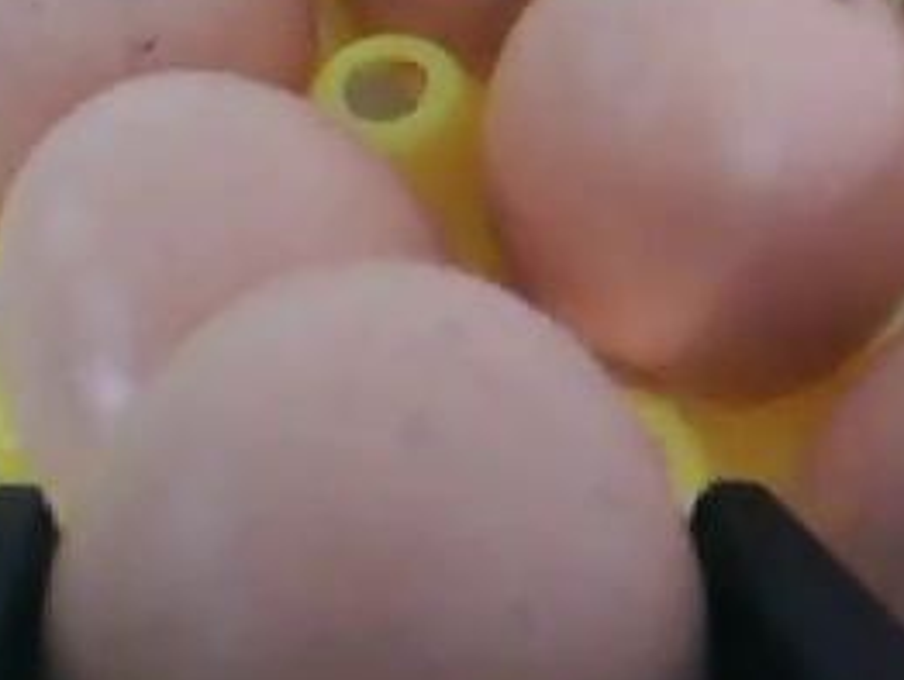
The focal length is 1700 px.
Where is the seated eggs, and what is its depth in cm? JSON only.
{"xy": [709, 143], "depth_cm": 14.3}
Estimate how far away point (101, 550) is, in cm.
9.8
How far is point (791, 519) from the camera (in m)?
0.115
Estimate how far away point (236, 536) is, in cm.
9.3
